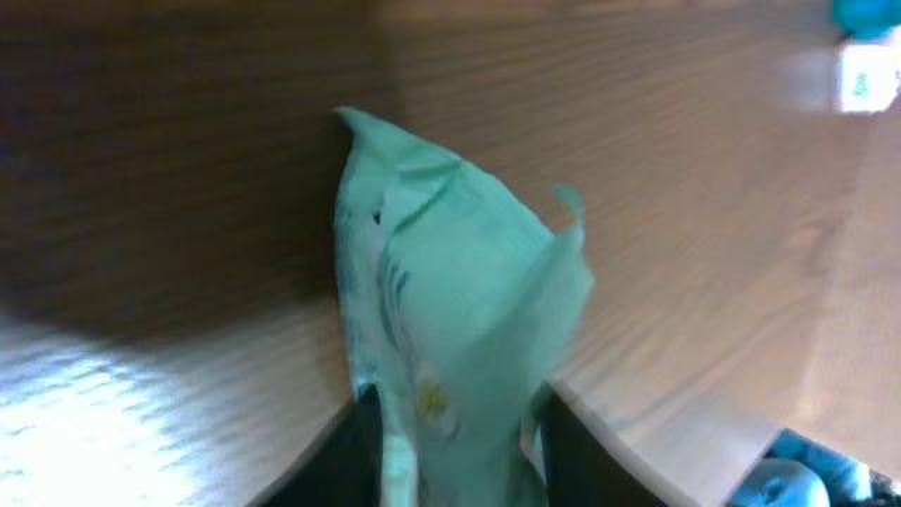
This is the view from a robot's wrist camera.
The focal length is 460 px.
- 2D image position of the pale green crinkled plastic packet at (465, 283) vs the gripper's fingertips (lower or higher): Higher.
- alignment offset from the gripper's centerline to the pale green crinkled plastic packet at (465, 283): Right by 0.4cm, up by 2.4cm.
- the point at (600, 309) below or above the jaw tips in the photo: Above.
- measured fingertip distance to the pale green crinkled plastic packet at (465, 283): 2.8cm.
